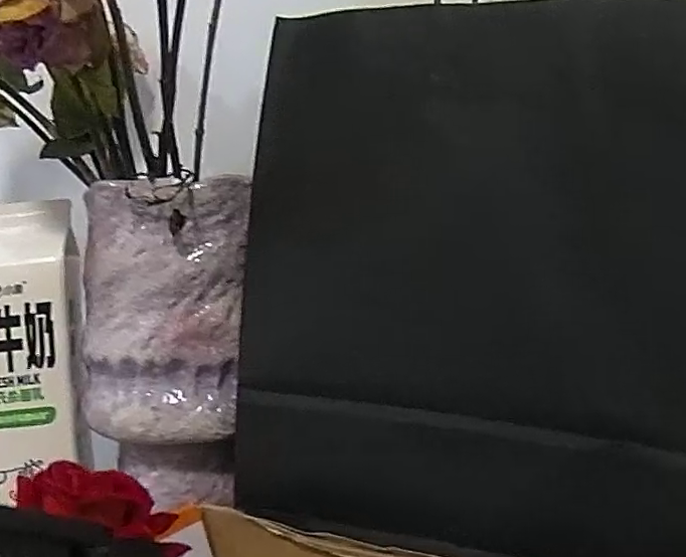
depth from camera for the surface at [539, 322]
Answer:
Somewhere near 31.1 centimeters.
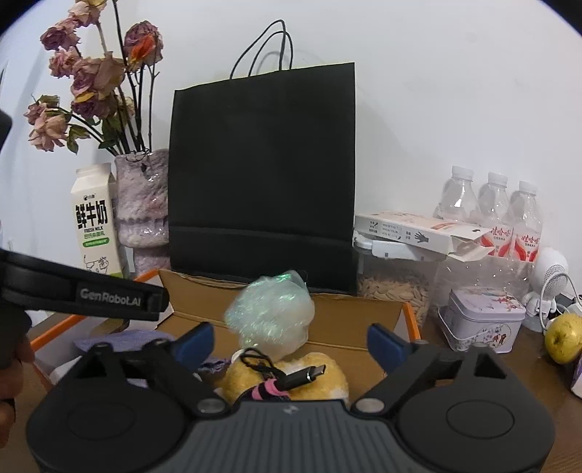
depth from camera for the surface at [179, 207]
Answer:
Somewhere near 34.2 centimeters.
